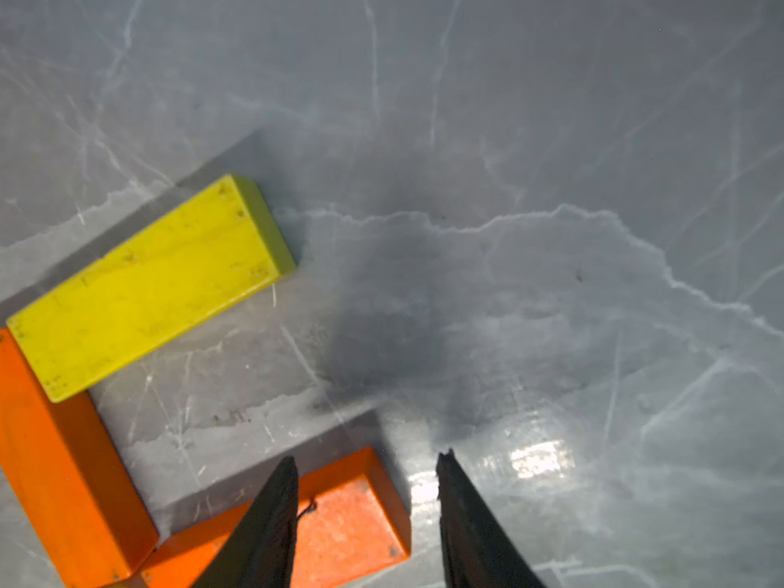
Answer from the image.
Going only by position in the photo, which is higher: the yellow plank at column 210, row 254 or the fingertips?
the yellow plank at column 210, row 254
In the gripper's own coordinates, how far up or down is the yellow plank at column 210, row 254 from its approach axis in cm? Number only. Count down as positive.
-5.4
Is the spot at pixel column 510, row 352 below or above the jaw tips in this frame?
above
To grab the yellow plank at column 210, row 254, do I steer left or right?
left
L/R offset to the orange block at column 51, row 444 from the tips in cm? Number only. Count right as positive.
-10.8
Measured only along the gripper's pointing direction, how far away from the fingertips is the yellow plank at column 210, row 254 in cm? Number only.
2.4
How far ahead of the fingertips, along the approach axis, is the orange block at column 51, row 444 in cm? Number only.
1.4
